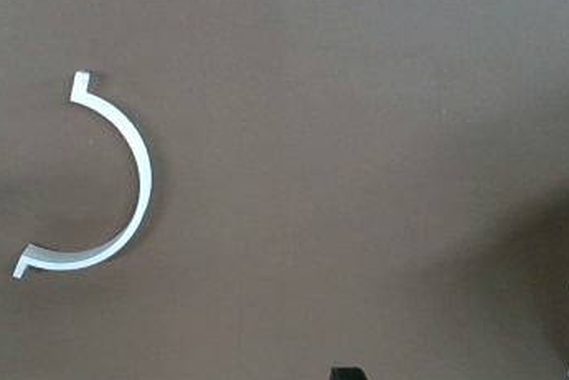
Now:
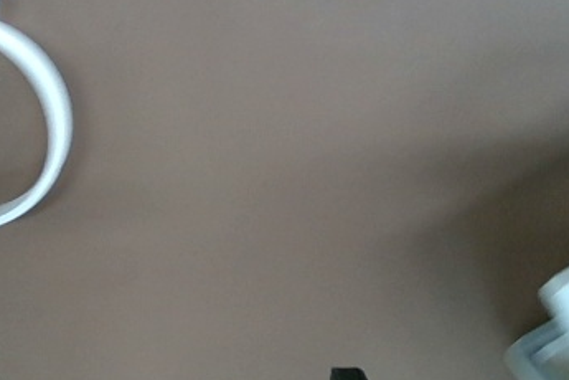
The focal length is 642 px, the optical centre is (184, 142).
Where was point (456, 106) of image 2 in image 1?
[487, 143]
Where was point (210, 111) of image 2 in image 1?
[270, 158]
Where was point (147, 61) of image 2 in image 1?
[215, 119]
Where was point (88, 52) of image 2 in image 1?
[166, 113]
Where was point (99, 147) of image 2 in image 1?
[178, 194]
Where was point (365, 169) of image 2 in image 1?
[411, 203]
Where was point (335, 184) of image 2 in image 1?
[385, 218]
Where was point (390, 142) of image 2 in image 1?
[431, 178]
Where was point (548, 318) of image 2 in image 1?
out of view
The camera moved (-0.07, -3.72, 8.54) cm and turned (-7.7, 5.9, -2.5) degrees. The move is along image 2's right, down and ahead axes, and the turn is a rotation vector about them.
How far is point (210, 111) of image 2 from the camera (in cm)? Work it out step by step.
Match in image 1: (270, 158)
Lens distortion: small
Without the rotation = (270, 158) rotated by (7.7, -5.9, 2.5) degrees = (205, 74)
Disparity in y = 74 − 111 = -37 px
Pixels from centre = 74 − 142 = -68 px
Depth = (focal length × move down − pixels from centre × move ahead) / disparity = (642 × (-3.72) − (-68) × 8.54) / (-37) = (-2388.24 − (-580.72)) / (-37) = -1807.52 / (-37) = 48.9 cm
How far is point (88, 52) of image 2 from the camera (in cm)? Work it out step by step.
Match in image 1: (166, 113)
Lens distortion: small
Without the rotation = (166, 113) rotated by (7.7, -5.9, 2.5) degrees = (102, 23)
Disparity in y = 23 − 52 = -29 px
Pixels from centre = 23 − 142 = -119 px
Depth = (focal length × move down − pixels from centre × move ahead) / disparity = (642 × (-3.72) − (-119) × 8.54) / (-29) = (-2388.24 − (-1016.26)) / (-29) = -1371.98 / (-29) = 47.3 cm
